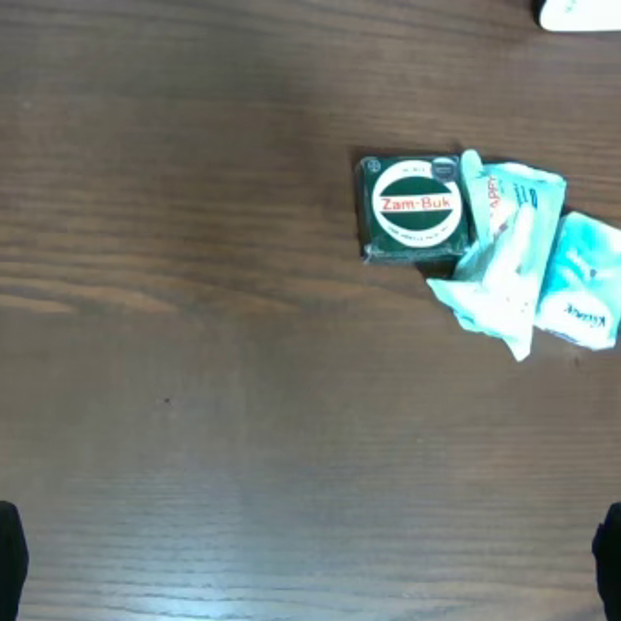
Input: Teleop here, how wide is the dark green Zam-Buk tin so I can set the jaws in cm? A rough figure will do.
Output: 6 cm
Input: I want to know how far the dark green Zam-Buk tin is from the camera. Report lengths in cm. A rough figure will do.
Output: 36 cm
